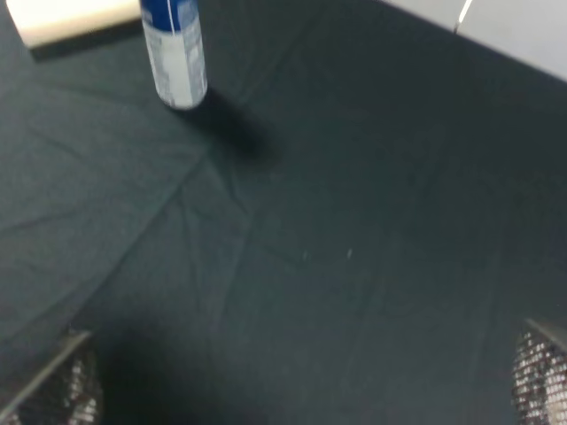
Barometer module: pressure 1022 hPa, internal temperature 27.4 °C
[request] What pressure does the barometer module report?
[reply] 1022 hPa
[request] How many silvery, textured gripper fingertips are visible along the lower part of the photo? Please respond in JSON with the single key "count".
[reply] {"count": 2}
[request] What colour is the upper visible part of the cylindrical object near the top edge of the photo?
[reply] The upper visible part of the cylindrical object is blue.
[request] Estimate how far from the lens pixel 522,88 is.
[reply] 610 mm
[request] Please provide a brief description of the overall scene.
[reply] The photo looks down on a largely empty surface covered with dark, creased cloth. A blue and whitish cylindrical object and a cream-coloured object are near the upper left, while pale panels appear at the upper right. Silvery, textured gripper fingertips are visible at the lower corners.
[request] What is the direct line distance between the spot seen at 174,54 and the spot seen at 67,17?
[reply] 135 mm
